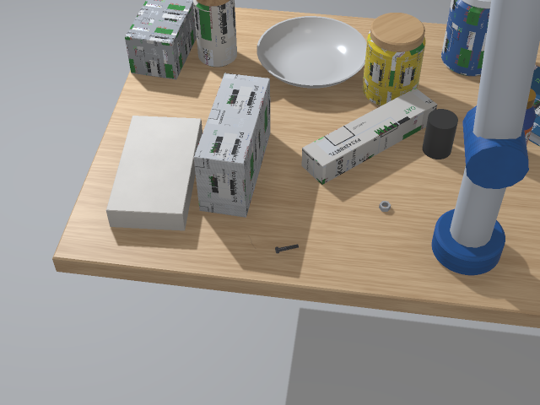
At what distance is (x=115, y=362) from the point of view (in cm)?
158.5

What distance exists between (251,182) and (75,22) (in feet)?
4.959

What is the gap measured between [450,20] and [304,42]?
0.228m

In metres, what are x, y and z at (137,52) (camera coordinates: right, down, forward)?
(-0.195, -0.221, 1.181)

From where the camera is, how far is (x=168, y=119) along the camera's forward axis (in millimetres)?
1097

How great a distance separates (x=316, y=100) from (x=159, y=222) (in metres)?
0.319

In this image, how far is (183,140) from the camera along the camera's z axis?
107.0 centimetres

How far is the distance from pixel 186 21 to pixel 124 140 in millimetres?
220

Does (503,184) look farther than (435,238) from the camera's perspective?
No

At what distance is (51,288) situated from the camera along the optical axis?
1706mm

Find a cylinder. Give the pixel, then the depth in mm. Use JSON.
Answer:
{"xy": [440, 133], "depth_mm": 1053}

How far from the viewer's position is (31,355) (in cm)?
159.7

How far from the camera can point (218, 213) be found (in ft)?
3.362

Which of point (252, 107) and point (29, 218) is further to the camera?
point (29, 218)

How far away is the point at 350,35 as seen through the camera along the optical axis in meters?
1.232

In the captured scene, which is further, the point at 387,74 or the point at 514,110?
the point at 387,74

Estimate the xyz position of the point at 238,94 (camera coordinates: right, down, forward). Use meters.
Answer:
(-0.041, -0.138, 1.031)

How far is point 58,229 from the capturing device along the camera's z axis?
5.950 feet
